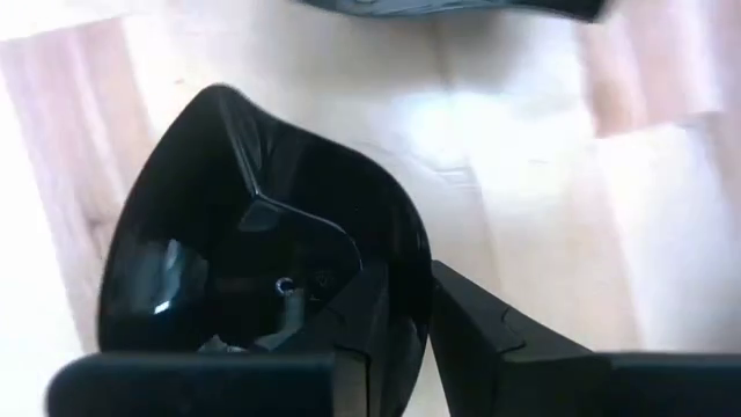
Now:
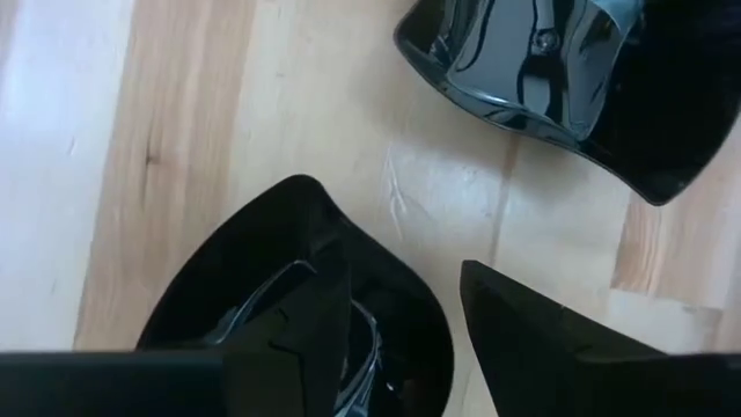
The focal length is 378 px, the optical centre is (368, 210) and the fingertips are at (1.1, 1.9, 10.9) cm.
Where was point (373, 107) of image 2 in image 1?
[285, 72]
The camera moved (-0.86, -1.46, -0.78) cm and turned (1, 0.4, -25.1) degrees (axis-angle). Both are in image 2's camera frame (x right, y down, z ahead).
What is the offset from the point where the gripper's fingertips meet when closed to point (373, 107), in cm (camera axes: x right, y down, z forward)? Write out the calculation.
In image 1: (285, 72)
Lens distortion: small
Corrected for the turn = (285, 72) rotated by (-1, -0.4, 25.1) degrees = (348, 57)
Shift in y = 57 - 107 = -50 px
Pixels from centre = 57 - 210 = -153 px
Depth = (focal length · move down - pixels from centre · move ahead) / shift = (378 · (-1.46) - (-153) · (-0.78)) / (-50) = (-551.88 - 119.34) / (-50) = -671.22 / (-50) = 13.4 cm
Right of the camera = (x - centre x) · depth / focal length = (373 - 368) · 13.4 / 378 = 0.2 cm
Down from the camera = (y - centre y) · depth / focal length = (107 - 210) · 13.4 / 378 = -3.7 cm
From the fingertips = (right, down, depth) - fingertips = (0.2, -3.7, 13.4) - (1.1, 1.9, 10.9) = (-0.9, -5.6, 2.5) cm
If I closed now, would that point be between the fingertips? no
